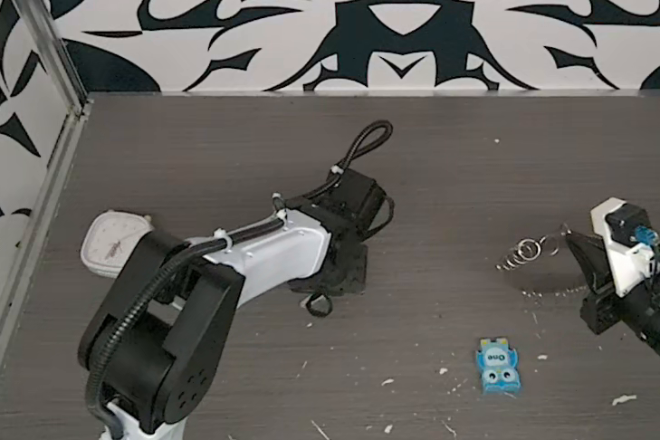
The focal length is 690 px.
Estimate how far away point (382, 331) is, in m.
0.943
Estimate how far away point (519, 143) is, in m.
1.189
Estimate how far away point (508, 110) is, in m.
1.261
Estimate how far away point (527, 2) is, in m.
1.121
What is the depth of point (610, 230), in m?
0.656
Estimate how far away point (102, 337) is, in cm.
52.3
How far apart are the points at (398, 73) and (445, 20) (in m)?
0.145
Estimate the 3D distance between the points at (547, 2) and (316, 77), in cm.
42.1
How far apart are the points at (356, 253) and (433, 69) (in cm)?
46.3
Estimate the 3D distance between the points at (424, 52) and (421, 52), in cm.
0.5
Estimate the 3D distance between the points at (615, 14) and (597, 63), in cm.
10.7
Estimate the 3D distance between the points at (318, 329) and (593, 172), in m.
0.590
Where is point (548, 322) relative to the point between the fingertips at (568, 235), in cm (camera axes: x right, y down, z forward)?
2.2, 13.8, 17.6
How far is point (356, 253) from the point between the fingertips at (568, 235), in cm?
27.9
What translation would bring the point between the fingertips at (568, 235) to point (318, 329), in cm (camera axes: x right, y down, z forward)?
-29.5, 14.8, 17.8
